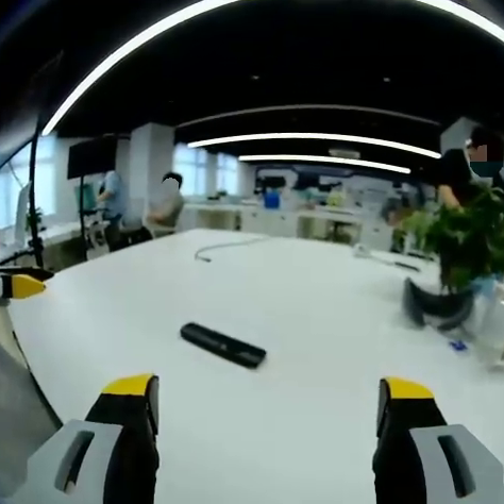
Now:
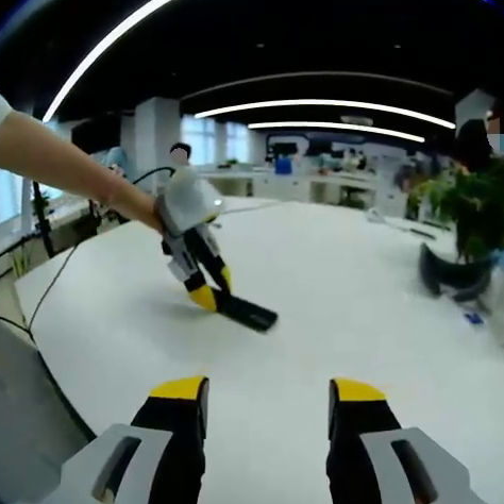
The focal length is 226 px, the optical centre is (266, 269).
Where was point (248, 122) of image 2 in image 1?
[239, 154]
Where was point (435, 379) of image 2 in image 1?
hidden
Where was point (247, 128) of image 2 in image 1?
[237, 160]
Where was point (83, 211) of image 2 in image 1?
[74, 232]
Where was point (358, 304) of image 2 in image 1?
[344, 338]
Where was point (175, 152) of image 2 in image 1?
[167, 182]
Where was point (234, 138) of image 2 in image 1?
[224, 170]
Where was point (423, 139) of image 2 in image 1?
[409, 171]
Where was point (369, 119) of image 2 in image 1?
[356, 152]
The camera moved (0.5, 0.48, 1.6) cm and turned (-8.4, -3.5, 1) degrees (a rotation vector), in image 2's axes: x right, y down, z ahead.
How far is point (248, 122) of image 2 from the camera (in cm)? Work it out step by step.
In image 1: (239, 154)
Lens distortion: too large to triangulate
Depth ~ 460.2 cm
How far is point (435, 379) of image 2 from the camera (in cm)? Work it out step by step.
In image 1: hidden, so can't triangulate
Depth ~ 20.3 cm
